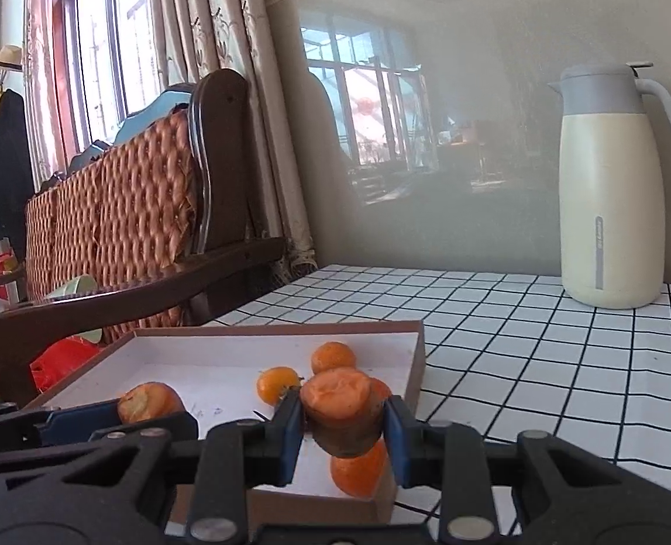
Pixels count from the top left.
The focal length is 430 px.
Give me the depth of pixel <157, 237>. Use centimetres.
Relative to the camera, pixel <157, 237> sits at a depth of 79.3 centimeters.

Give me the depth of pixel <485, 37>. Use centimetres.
Relative to the camera, pixel <485, 37> sits at a depth of 53.8 centimeters.

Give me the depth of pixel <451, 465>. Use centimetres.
Relative to the camera, pixel <451, 465> sits at a depth of 7.5 centimeters.

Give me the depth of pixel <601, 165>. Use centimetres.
Relative to the camera, pixel <601, 165> sits at a depth of 38.6 centimeters.

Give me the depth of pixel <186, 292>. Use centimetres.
Relative to the camera, pixel <186, 292> sits at a depth of 63.7 centimeters.

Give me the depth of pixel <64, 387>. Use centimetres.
Relative to the camera, pixel <64, 387> sits at a depth of 35.9 centimeters.

